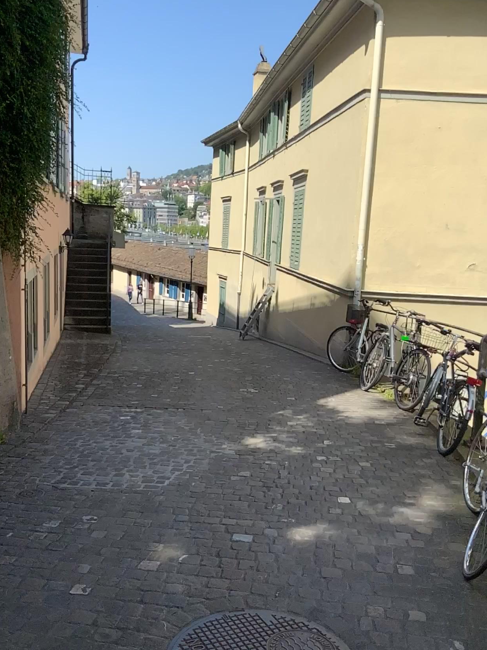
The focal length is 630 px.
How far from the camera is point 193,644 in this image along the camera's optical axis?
2.43 metres

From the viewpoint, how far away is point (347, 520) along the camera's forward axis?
3.71 m

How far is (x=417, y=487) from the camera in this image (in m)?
4.30

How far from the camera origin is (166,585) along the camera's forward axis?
2865mm

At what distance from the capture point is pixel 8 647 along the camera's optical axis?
2345mm

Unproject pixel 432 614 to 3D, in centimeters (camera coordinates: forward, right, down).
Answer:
(270, 81, 124)

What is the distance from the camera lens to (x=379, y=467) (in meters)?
4.77

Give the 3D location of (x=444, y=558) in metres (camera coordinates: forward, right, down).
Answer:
(3.25, 1.03, 1.20)

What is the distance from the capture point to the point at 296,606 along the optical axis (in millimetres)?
2746

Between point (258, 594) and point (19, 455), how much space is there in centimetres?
259

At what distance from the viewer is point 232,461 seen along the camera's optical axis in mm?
4820

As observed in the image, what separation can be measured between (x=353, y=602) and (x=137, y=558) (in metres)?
1.07

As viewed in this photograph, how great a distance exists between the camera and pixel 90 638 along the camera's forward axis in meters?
2.43

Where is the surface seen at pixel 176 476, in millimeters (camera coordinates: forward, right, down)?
(4418, -476, 1065)
